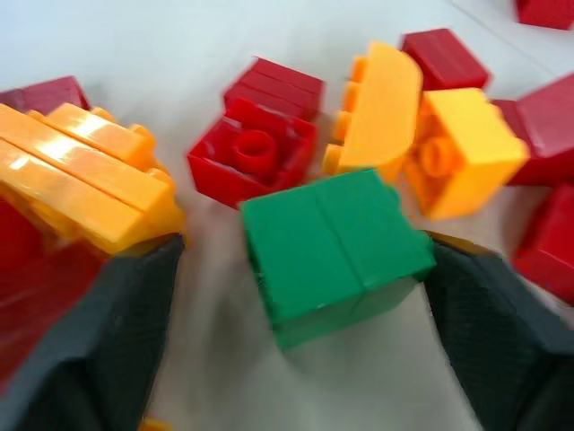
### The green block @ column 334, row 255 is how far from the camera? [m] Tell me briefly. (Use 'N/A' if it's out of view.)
0.079 m.

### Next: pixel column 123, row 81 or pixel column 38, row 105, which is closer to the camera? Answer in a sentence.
Pixel column 38, row 105 is the nearer one.

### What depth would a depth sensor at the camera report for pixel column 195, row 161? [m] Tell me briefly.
Depth: 0.106 m.

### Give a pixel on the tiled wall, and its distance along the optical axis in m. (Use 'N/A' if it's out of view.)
N/A

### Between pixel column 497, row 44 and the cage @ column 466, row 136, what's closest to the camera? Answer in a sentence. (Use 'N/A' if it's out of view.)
N/A

